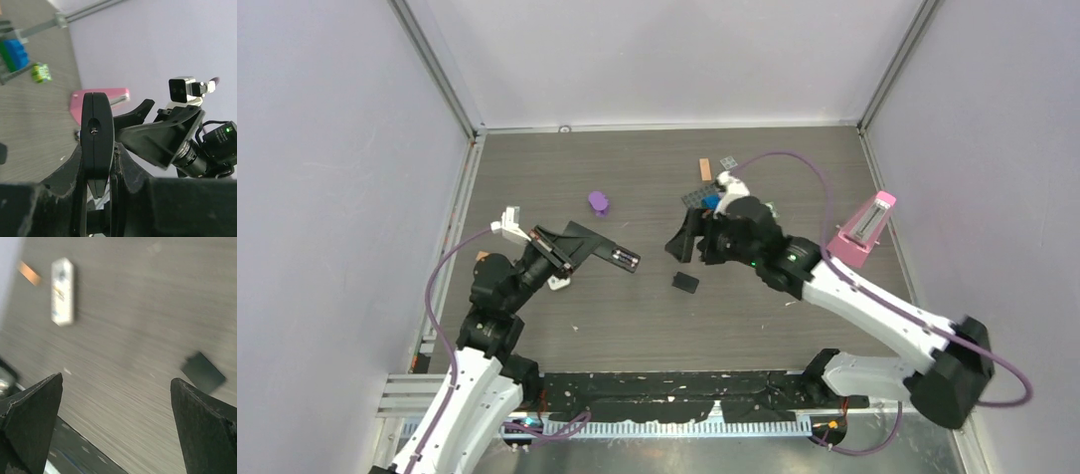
Operator: How far off is the spot at pixel <205, 38> from whoever took this picture? [inches]
Robot: 32.4
Operator: For the spot at pixel <53, 126> and the spot at pixel <195, 61>, which is farther from the camera?
Robot: spot at pixel <195, 61>
Operator: What's the camera depth reading for the spot at pixel <143, 63>? [inches]
Robot: 34.4
Operator: Tell me which of the spot at pixel <137, 112> and the spot at pixel <91, 157> is more distant from the lens.
Robot: spot at pixel <137, 112>
Operator: Depth reading at the remote at <97, 129>? [inches]
Robot: 3.7
Operator: Estimate the camera's range to the spot at pixel <28, 112>. [inches]
Robot: 19.6
